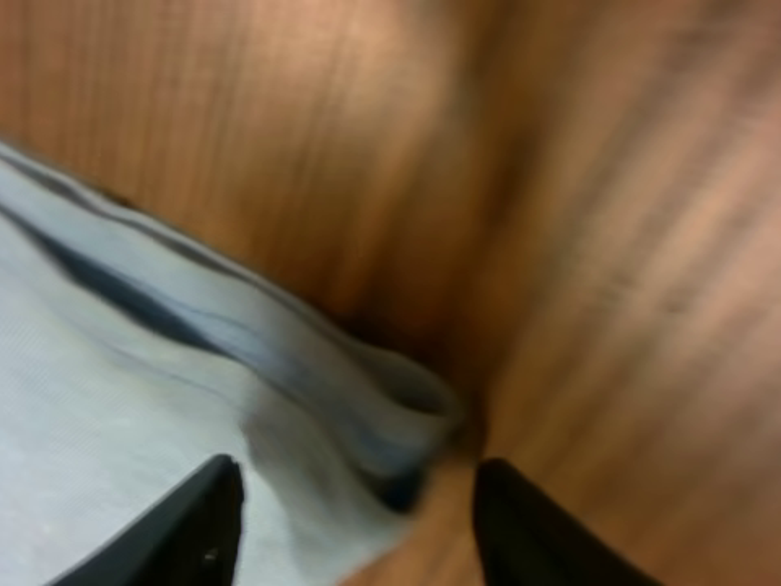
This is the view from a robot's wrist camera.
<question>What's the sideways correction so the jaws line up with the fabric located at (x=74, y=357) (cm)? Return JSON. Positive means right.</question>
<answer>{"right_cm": -6}</answer>
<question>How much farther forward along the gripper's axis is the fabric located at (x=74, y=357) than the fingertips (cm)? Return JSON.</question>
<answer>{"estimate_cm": 2}</answer>
